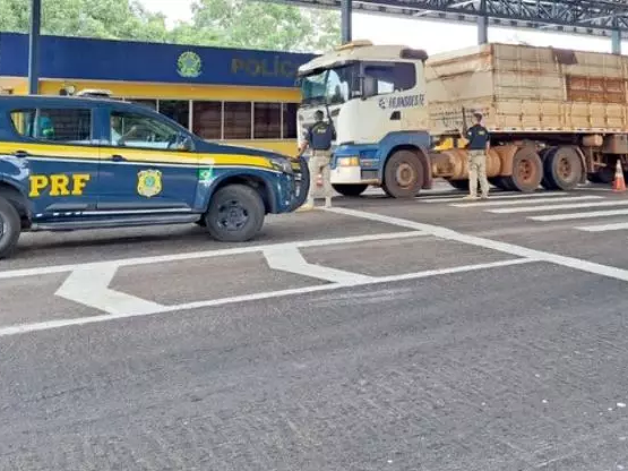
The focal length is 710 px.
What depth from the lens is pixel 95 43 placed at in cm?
2218

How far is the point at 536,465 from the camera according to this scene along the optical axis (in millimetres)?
3208

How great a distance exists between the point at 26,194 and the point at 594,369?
6.60 m

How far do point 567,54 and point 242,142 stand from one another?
12.3 metres

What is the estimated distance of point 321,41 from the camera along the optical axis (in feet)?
174

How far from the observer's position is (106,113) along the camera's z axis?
29.1ft

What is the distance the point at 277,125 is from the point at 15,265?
19.0m

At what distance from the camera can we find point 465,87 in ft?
55.7

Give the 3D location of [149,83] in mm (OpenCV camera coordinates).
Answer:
(-5251, -4888, 23297)

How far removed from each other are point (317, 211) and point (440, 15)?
24.1 meters

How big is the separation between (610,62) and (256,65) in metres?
12.0

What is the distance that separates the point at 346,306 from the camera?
20.4ft

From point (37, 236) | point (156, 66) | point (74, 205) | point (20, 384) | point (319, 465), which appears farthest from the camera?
point (156, 66)

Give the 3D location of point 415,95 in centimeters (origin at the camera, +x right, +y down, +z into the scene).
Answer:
(217, -298, 1514)

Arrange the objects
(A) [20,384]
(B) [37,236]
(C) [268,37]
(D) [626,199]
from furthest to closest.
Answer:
1. (C) [268,37]
2. (D) [626,199]
3. (B) [37,236]
4. (A) [20,384]

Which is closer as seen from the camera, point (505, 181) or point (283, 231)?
point (283, 231)

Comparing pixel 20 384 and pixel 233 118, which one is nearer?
pixel 20 384

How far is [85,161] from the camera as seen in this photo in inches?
342

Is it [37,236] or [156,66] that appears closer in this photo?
[37,236]

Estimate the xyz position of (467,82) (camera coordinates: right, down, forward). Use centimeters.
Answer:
(368, -367, 1689)

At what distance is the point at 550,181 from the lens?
18086 mm

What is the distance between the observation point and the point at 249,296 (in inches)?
260

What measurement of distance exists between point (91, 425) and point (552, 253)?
21.2 ft
